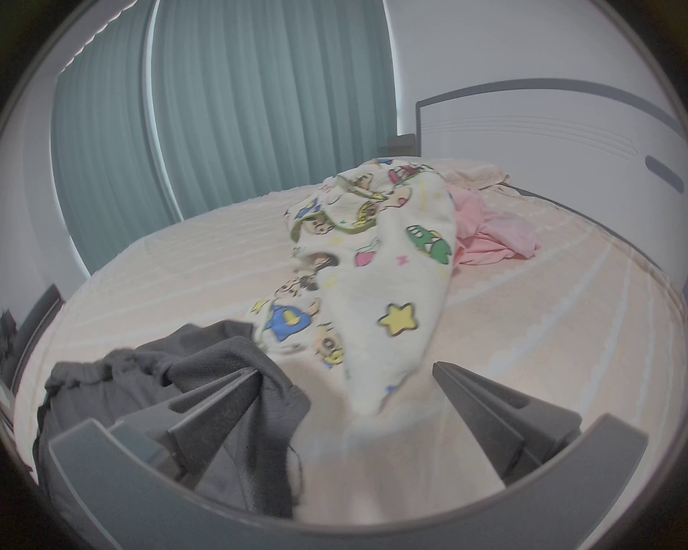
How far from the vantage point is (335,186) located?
271 millimetres

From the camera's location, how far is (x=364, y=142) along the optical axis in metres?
1.254

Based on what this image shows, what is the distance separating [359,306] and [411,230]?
0.091 metres

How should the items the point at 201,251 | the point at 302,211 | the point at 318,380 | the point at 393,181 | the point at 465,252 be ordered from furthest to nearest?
the point at 201,251
the point at 302,211
the point at 465,252
the point at 393,181
the point at 318,380

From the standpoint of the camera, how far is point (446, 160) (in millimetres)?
540

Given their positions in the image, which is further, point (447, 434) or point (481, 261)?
point (481, 261)

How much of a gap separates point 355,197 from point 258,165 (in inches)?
51.15

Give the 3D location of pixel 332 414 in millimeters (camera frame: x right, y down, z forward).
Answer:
(-7, 91, 105)

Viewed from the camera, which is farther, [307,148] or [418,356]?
[307,148]

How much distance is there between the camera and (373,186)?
9.05 inches

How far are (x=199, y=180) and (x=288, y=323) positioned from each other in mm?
1542

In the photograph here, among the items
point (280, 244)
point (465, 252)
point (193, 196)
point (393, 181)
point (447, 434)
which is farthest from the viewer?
point (193, 196)

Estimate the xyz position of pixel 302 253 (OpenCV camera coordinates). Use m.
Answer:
(-0.046, -0.025, 0.207)

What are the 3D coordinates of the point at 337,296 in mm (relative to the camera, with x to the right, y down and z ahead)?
(-4, 15, 131)

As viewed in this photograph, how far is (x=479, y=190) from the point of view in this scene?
53.9 centimetres

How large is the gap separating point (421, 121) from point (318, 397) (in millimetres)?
1365

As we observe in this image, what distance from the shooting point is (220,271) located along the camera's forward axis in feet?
0.914

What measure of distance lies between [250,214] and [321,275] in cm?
57.0

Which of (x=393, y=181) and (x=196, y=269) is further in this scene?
(x=196, y=269)

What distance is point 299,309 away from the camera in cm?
15.6

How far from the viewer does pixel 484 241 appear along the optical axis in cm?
22.4

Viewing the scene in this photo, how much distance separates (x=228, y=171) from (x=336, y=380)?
4.940 feet

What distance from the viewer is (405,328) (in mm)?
103
